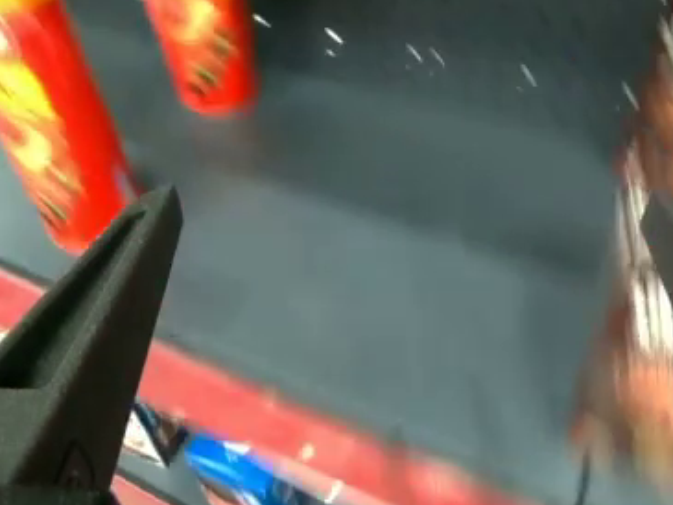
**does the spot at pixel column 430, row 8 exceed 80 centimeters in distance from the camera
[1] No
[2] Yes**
1

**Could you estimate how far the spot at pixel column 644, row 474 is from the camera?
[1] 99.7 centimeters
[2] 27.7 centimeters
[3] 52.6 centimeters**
2

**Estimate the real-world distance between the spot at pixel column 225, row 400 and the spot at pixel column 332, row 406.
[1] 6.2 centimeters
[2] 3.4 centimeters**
1

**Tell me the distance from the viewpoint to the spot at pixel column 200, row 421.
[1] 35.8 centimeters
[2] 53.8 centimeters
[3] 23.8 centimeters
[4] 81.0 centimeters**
1

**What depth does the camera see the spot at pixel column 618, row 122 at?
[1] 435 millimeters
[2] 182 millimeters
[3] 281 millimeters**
1

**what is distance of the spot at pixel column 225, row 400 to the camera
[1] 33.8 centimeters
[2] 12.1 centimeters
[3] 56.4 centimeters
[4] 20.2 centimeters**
1

